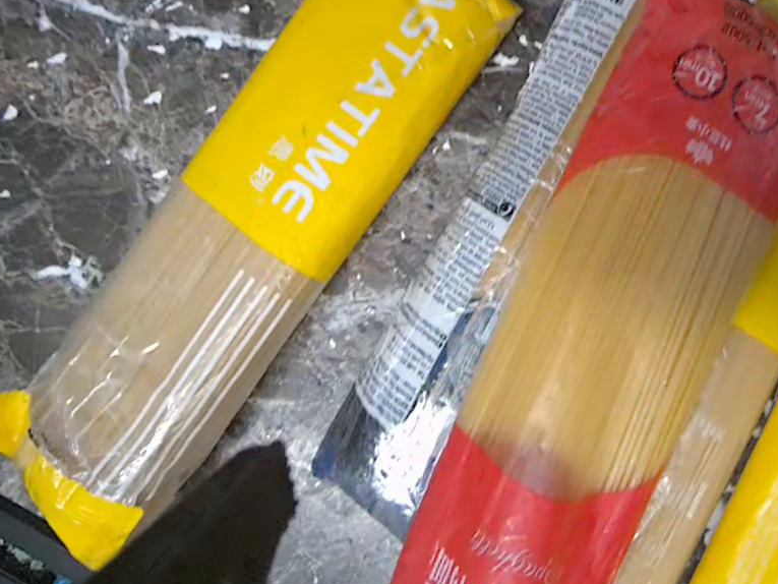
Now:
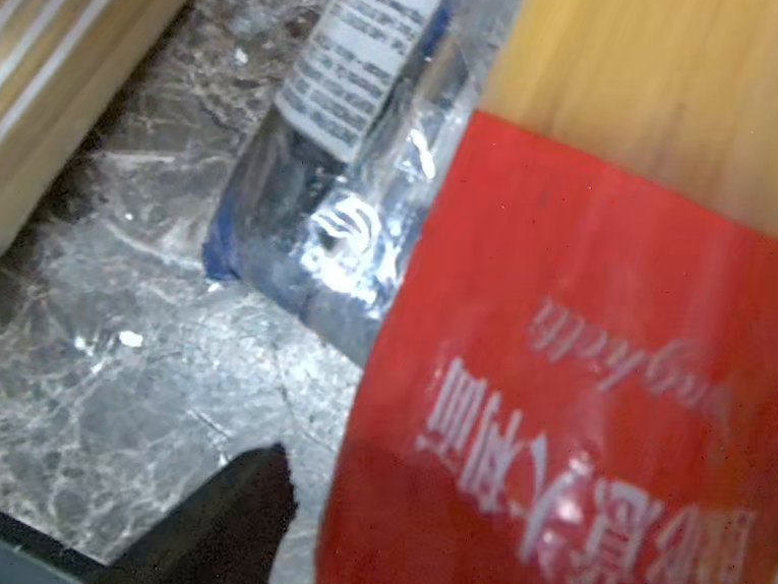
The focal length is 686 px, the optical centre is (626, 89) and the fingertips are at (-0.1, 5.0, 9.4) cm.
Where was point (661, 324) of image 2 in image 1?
[521, 540]
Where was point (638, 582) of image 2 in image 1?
out of view
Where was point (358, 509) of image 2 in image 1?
out of view
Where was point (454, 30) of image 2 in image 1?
[447, 366]
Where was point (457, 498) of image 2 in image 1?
out of view
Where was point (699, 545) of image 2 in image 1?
out of view
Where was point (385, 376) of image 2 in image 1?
[412, 554]
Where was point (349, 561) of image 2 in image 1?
out of view
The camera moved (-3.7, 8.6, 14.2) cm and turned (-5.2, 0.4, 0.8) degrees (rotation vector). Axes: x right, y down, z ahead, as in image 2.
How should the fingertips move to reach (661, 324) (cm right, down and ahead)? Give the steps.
Match in image 1: (521, 540)
Lens distortion: small
Corrected for the turn = (521, 540) rotated by (5.2, -0.4, -0.8) degrees = (527, 457)
Disparity in x = 527 - 661 = -134 px
Pixels from centre = 527 - 626 = -99 px
Depth = (focal length · move right - pixels from centre · move ahead) / disparity = (686 · (-3.7) - (-99) · 14.2) / (-134) = (-2538.2 - (-1405.8)) / (-134) = -1132.4 / (-134) = 8.5 cm
Right of the camera ≈ 0.4 cm
Down from the camera ≈ 2.7 cm
From the fingertips = (right, down, depth) - fingertips = (0.4, 2.7, 8.5) - (-0.1, 5.0, 9.4) = (0.5, -2.3, -0.9) cm
Between the fingers? no
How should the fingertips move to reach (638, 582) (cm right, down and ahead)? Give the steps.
Match in image 1: out of view, so can't triangulate
Depth ≈ 7.9 cm
Right of the camera ≈ 0.1 cm
Down from the camera ≈ 5.3 cm
From the fingertips = (right, down, depth) - fingertips = (0.1, 5.3, 7.9) - (-0.1, 5.0, 9.4) = (0.2, 0.3, -1.5) cm
Between the fingers? yes
